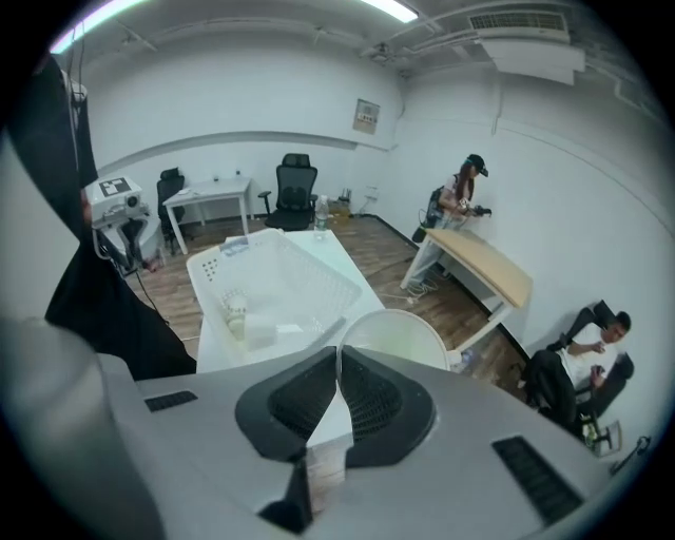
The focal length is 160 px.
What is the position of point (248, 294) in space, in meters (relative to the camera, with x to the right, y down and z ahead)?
(-0.284, 0.080, 0.466)

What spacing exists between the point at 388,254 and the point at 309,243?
1.74 m

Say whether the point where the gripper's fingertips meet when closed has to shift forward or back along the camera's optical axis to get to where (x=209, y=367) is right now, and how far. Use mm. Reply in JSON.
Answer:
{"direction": "forward", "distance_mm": 199}

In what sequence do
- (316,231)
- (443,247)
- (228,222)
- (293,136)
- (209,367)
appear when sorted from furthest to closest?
(228,222)
(293,136)
(443,247)
(316,231)
(209,367)

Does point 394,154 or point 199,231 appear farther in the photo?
point 394,154

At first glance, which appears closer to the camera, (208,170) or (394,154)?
(208,170)

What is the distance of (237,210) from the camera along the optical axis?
2.43 meters

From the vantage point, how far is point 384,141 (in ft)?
8.04

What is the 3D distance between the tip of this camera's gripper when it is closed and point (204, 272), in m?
0.40

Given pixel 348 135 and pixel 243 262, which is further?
pixel 348 135

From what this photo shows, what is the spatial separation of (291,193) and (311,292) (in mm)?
1847

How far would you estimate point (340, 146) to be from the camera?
235.1cm

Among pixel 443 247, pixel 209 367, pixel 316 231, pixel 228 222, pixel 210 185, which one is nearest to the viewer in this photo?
pixel 209 367

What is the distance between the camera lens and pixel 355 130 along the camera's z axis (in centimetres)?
218.4

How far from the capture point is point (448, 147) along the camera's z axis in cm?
164.2

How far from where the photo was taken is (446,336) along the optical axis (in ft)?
4.34

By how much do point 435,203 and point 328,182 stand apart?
1.92 m

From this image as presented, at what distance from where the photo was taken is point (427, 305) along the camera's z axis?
5.323 feet

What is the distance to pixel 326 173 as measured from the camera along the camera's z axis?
2605mm

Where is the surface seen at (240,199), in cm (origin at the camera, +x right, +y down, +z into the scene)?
(-110.7, -79.8, 158.3)

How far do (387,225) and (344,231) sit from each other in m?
1.03

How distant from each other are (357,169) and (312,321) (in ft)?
10.04

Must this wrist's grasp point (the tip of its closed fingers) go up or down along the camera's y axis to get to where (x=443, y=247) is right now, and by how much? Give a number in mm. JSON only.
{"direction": "up", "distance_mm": 242}

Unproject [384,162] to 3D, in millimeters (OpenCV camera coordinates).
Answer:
(923, -2117, 2768)

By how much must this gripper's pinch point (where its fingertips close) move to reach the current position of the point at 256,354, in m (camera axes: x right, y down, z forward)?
(-0.203, 0.169, 0.254)

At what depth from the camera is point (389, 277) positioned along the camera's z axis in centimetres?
190.0

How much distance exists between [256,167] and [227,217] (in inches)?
40.08
